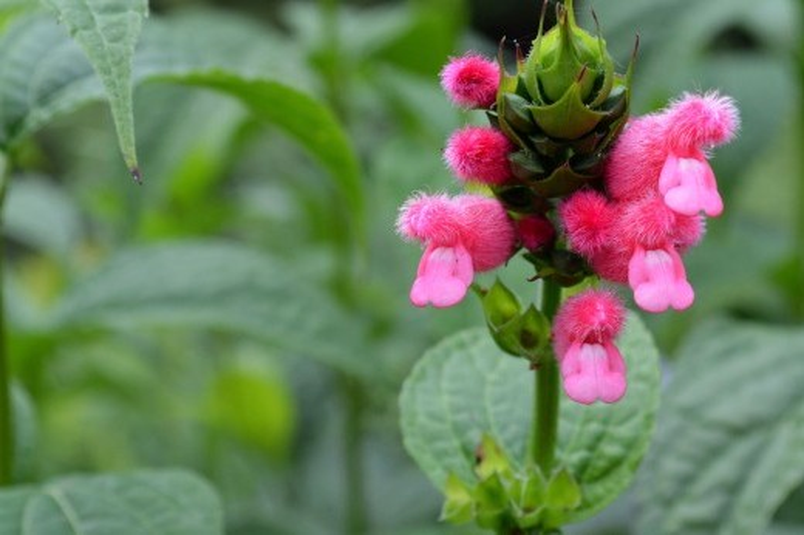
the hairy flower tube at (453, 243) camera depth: 36.0 centimeters
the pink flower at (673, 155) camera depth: 35.3 centimeters
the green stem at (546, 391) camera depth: 38.0 centimeters
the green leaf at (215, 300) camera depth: 54.8 centimeters
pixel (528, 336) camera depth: 36.7 centimeters
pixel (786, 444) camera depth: 48.6 centimeters
